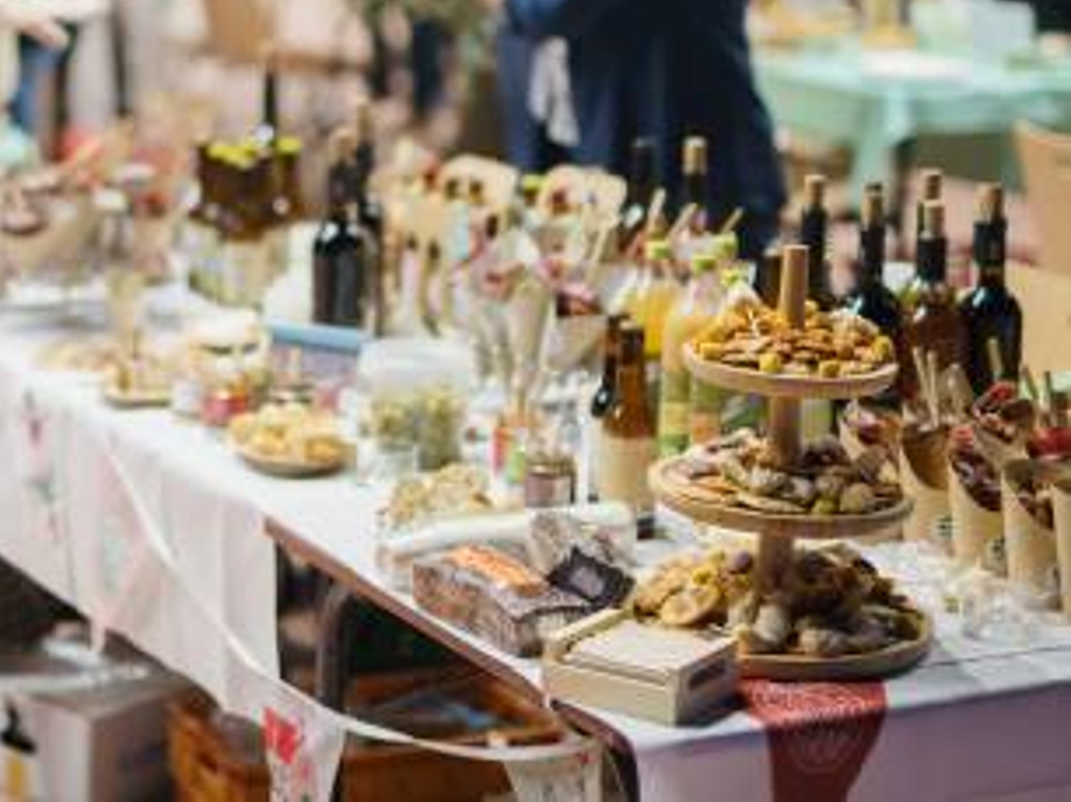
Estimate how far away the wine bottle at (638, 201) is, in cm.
406.2
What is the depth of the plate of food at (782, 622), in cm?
286.1
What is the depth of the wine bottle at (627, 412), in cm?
335.0
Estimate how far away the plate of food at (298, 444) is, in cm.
356.4
